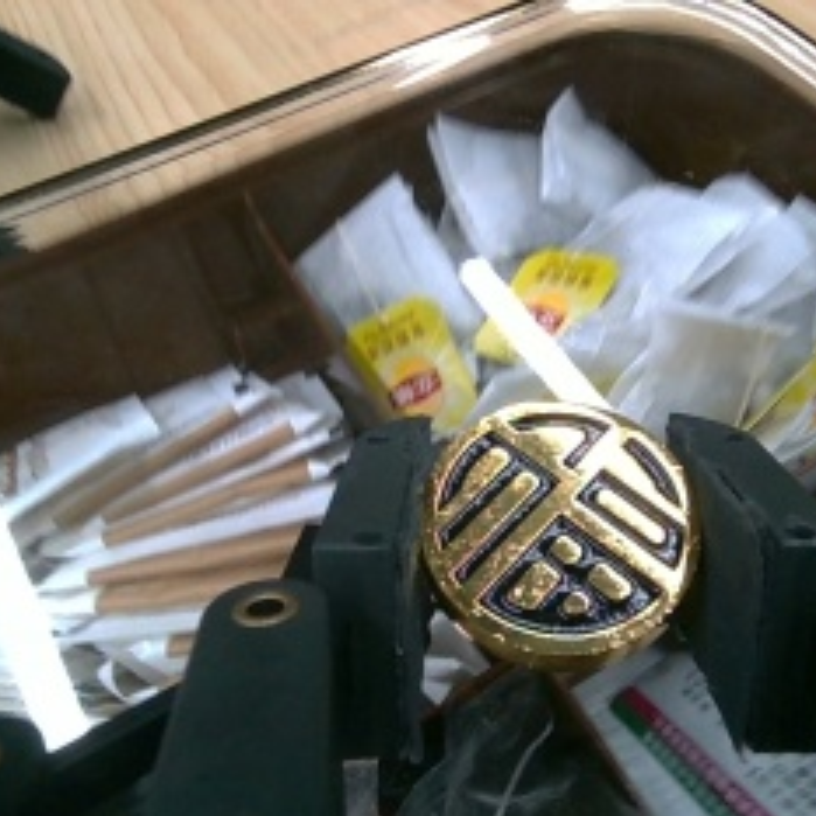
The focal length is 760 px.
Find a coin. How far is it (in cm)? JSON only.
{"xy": [558, 534], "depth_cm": 8.8}
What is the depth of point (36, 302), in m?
0.169
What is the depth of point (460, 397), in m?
0.175
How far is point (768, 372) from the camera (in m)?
0.164
